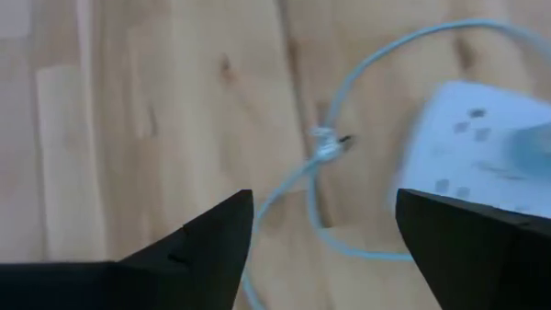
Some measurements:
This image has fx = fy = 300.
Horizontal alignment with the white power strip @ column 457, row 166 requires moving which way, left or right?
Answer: Right, I think.
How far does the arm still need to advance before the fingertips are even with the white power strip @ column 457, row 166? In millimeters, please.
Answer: It's 66 millimeters.
